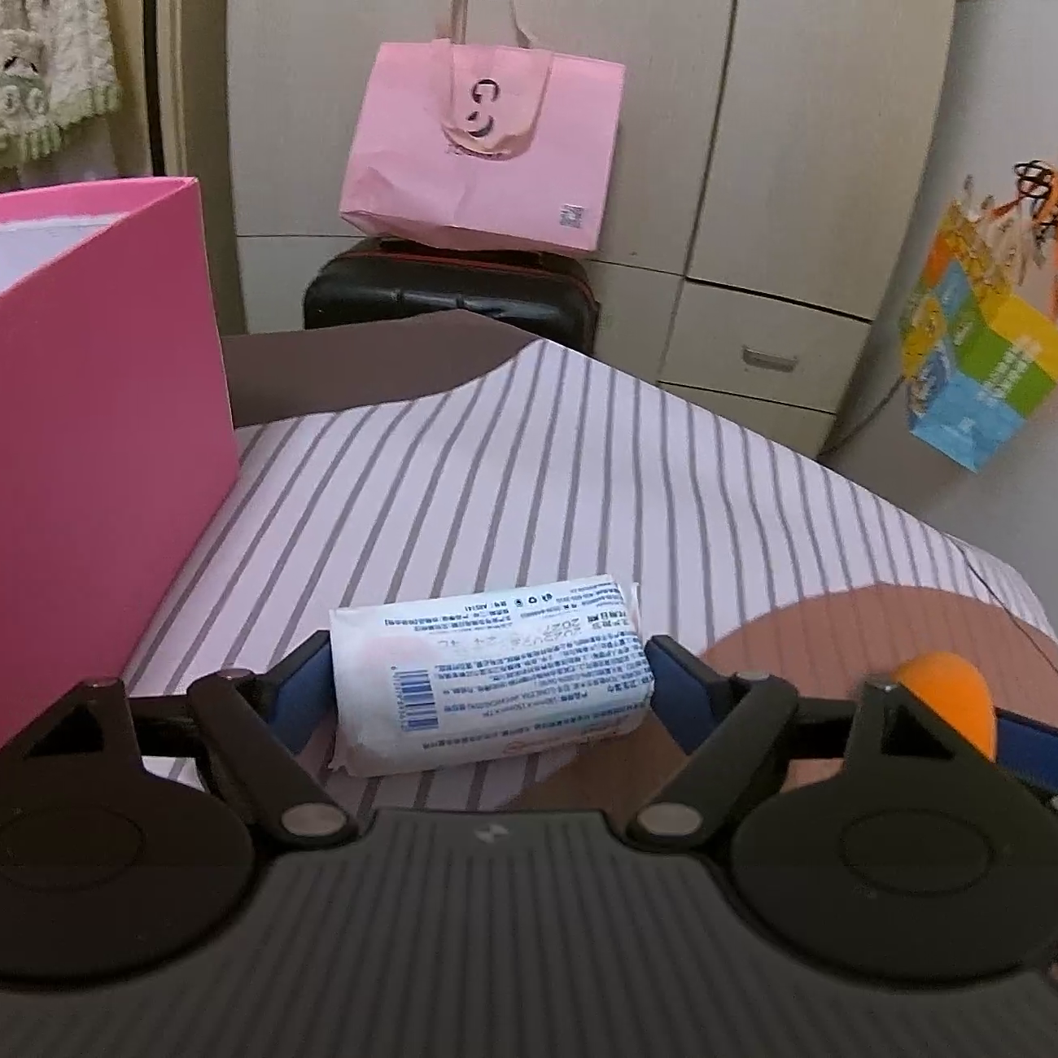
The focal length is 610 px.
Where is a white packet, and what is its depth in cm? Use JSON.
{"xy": [519, 670], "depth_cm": 13.6}
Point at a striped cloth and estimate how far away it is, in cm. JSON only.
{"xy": [551, 468], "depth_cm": 23.0}
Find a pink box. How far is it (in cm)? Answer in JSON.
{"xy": [35, 449], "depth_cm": 10.1}
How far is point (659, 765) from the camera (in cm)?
14.4
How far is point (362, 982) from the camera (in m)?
0.036
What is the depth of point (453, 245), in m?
0.696
